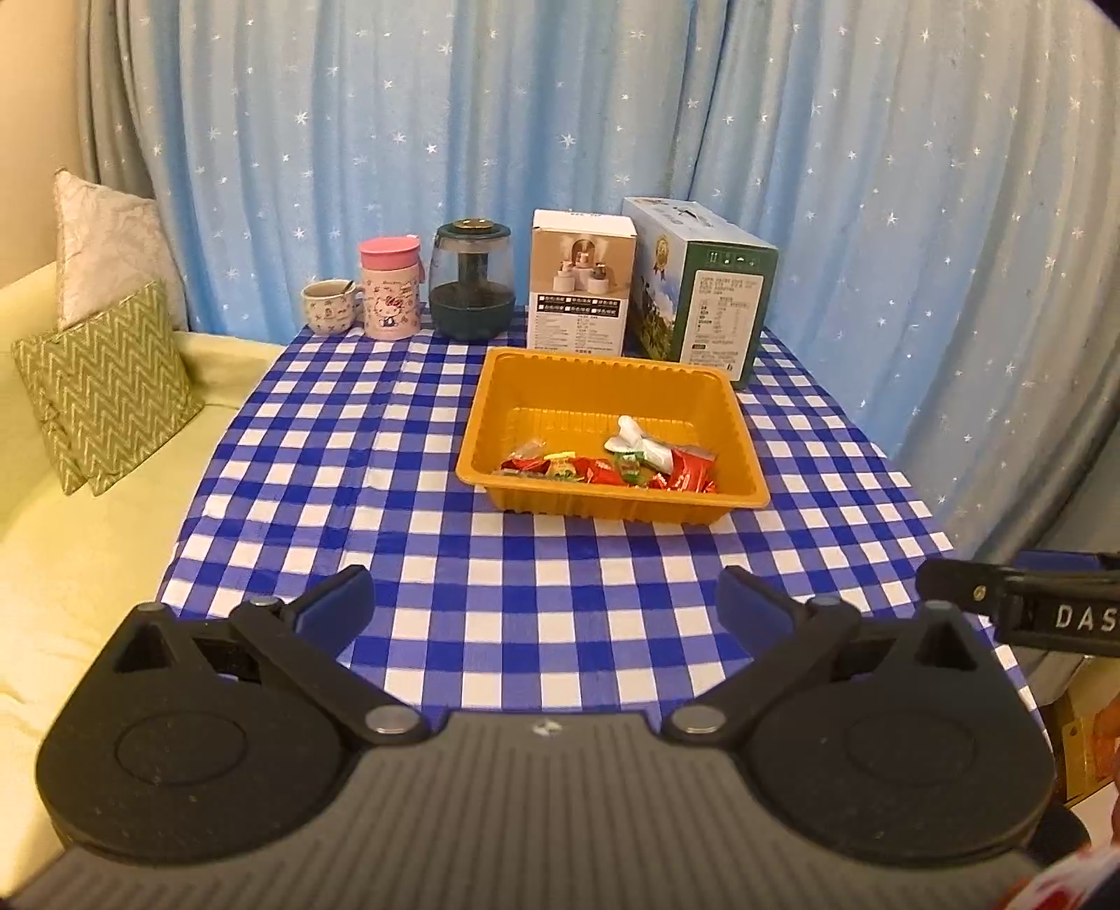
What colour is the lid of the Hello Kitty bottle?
Pink

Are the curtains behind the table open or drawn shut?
Drawn shut

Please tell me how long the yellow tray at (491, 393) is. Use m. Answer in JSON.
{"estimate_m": 0.272}

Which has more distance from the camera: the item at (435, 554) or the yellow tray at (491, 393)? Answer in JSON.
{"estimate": "yellow tray"}

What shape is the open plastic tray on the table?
Rectangular

